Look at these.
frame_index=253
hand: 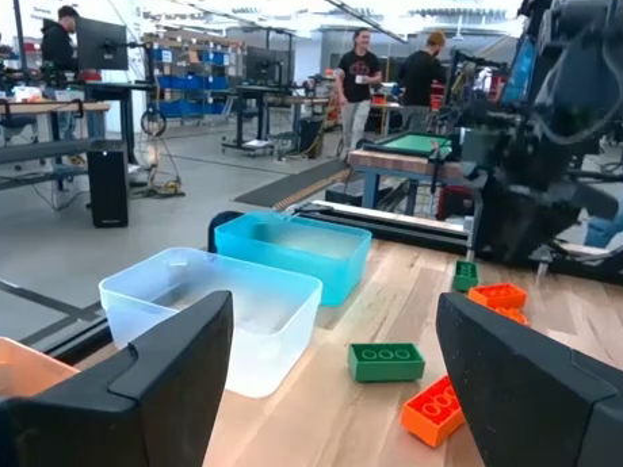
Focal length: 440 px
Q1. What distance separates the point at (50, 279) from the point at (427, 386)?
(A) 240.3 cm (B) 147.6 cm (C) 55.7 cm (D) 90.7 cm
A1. (A)

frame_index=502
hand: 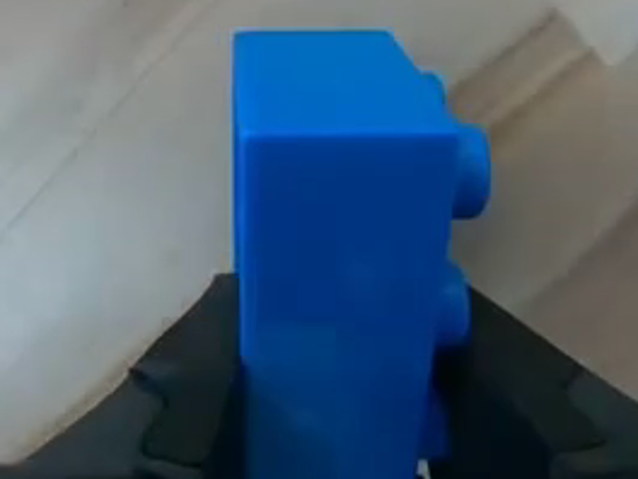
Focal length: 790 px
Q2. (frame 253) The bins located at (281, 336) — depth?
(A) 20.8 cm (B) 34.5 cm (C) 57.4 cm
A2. (B)

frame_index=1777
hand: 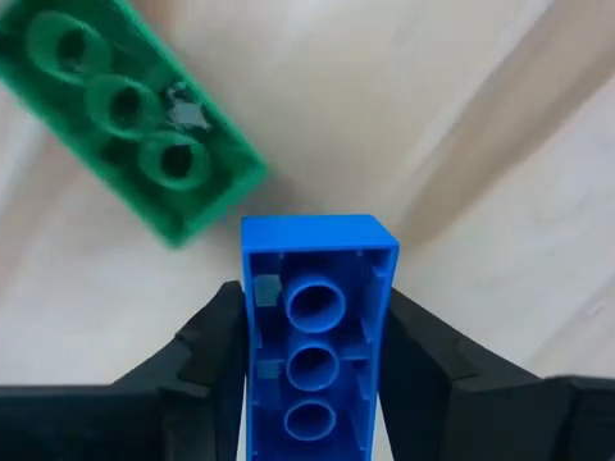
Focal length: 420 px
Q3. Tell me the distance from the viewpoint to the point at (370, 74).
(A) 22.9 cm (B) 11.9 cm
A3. (B)

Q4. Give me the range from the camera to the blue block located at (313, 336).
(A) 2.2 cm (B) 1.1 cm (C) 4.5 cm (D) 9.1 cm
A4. (D)

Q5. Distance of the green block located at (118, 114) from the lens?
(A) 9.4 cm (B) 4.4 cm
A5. (A)

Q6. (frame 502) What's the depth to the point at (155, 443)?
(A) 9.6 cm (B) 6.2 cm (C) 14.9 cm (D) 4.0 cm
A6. (B)

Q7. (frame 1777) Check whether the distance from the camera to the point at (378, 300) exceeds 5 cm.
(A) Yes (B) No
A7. (A)

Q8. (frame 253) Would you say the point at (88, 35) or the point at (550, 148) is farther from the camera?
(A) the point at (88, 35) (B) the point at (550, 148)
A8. (A)

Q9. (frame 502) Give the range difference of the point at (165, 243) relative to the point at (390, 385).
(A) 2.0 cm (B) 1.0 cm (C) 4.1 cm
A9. (C)

